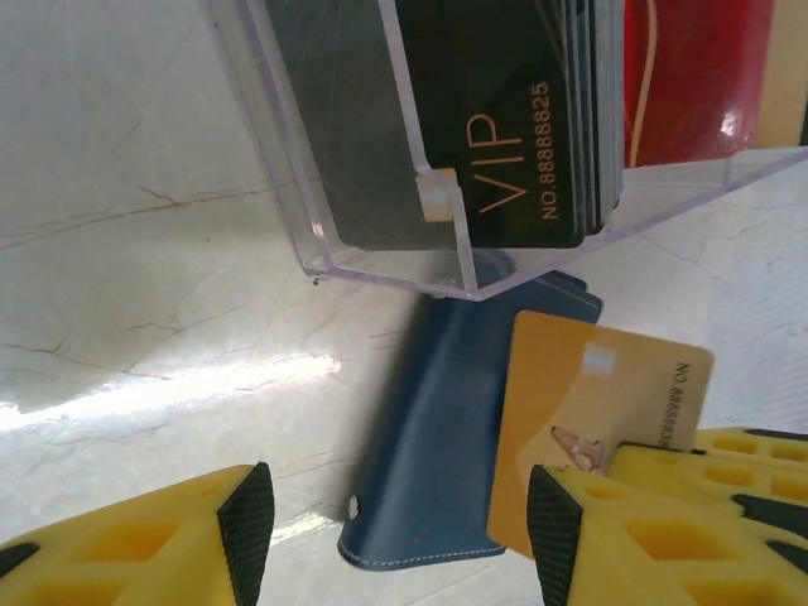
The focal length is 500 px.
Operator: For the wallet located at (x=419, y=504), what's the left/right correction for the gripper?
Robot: 0.7 cm right
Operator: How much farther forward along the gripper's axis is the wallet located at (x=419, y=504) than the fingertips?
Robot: 4.6 cm
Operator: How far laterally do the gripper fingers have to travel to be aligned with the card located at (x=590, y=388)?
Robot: 5.7 cm right
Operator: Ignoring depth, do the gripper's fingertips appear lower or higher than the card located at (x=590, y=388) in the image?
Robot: lower
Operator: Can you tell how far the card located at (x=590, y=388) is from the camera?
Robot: 14.7 cm
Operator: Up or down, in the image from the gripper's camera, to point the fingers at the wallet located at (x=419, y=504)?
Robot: down
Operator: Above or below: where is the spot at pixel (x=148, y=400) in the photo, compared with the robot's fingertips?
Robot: above
